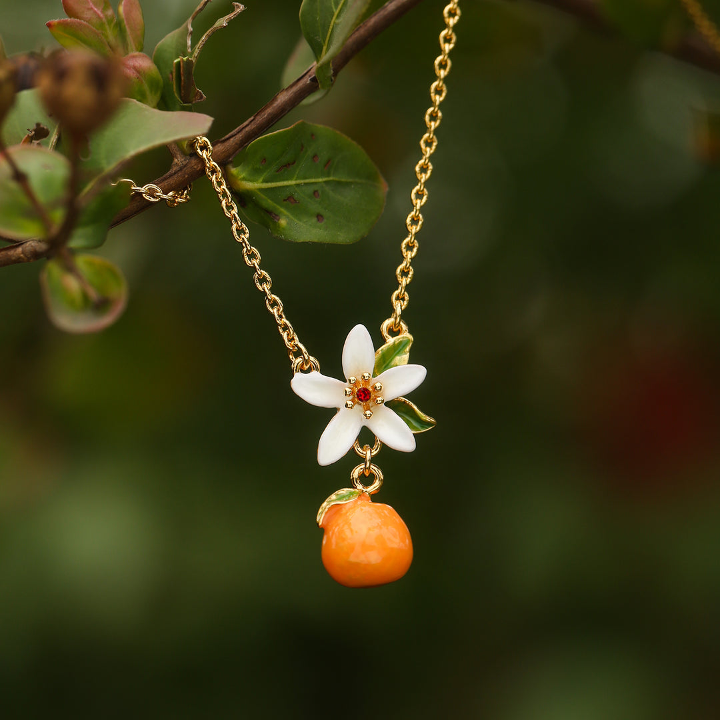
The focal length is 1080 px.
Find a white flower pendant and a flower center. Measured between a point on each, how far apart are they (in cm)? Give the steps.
White flower pendant: pixel (361, 398), depth ~ 14.0 cm
Flower center: pixel (363, 394), depth ~ 14.0 cm
Offset in the image plane ~ 0.1 cm
Depth offset = 14.0 - 14.0 = 0.0 cm
Total distance = sqrt(offset in the image plane**2 + depth offset**2) = sqrt(0.1**2 + 0.0**2) = 0.1 cm
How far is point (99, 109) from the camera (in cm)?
9.7
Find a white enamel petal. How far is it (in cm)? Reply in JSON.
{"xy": [319, 389], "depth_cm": 13.8}
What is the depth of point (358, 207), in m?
0.136
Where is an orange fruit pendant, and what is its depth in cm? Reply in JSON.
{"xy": [363, 540], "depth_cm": 13.3}
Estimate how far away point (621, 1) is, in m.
0.164
